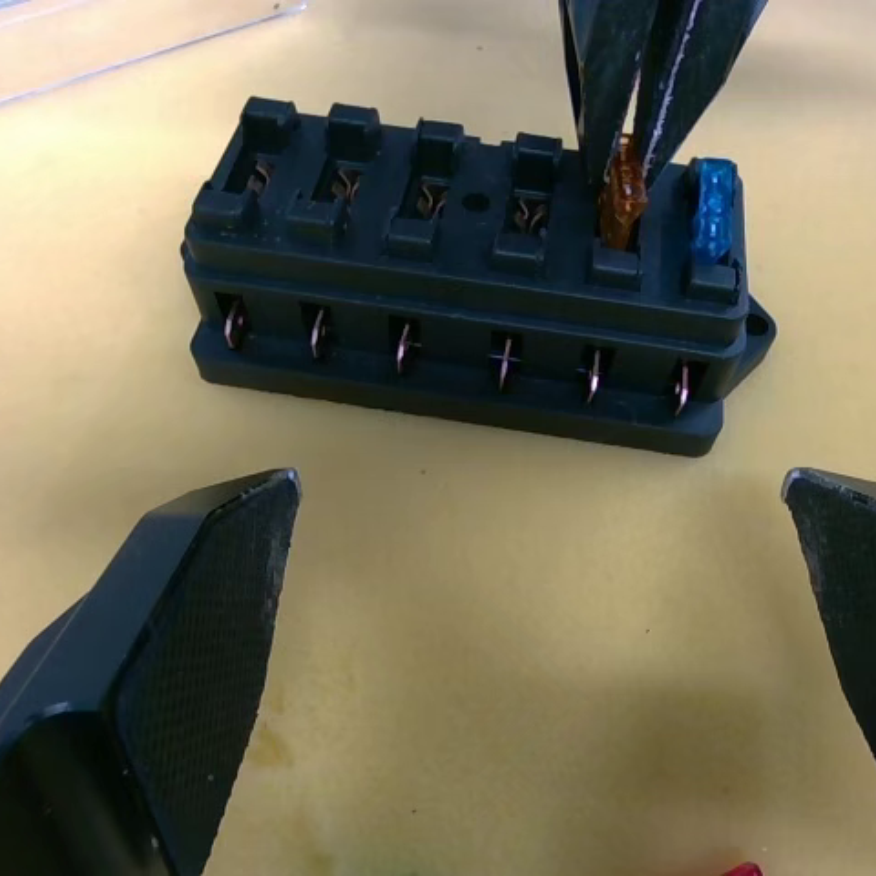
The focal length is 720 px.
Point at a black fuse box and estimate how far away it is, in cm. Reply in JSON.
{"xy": [422, 269], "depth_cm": 11.0}
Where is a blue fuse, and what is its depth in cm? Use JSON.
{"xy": [718, 172], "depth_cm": 11.1}
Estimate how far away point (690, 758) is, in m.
0.098
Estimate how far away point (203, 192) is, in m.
0.113
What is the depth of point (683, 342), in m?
0.111
